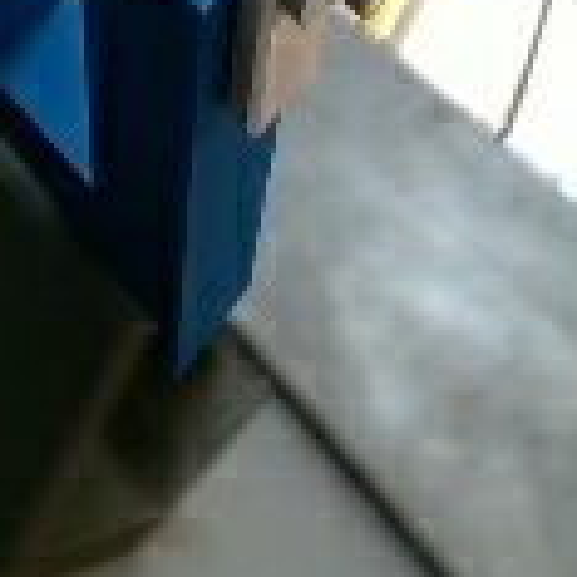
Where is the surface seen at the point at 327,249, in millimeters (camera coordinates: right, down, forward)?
(19, -16, 410)

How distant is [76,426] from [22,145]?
0.076 meters

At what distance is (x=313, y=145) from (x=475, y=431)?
145mm

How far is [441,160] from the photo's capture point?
1.493 feet

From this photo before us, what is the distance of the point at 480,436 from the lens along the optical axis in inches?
14.75

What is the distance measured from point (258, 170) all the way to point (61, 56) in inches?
2.51

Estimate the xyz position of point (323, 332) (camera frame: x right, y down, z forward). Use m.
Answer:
(0.015, 0.015, 0.386)

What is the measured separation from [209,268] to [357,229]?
0.257 m

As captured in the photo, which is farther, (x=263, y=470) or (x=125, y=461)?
(x=263, y=470)

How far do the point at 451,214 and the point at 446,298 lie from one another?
45mm

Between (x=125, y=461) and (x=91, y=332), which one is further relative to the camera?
(x=125, y=461)

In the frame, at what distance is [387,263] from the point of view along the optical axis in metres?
0.413

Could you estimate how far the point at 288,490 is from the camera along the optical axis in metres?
0.296

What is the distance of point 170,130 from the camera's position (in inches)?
5.44

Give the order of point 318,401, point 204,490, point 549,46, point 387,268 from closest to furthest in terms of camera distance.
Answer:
1. point 204,490
2. point 318,401
3. point 387,268
4. point 549,46

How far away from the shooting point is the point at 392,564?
32.1 centimetres

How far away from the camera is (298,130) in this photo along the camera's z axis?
17.68 inches

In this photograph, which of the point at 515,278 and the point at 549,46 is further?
the point at 549,46

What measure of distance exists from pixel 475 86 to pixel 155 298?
1.436 ft

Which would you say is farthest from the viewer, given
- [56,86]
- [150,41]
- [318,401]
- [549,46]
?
[549,46]

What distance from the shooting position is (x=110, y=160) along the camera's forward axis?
0.155m

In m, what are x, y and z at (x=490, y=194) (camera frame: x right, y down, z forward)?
(0.109, -0.040, 0.449)

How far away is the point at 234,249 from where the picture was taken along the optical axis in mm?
177
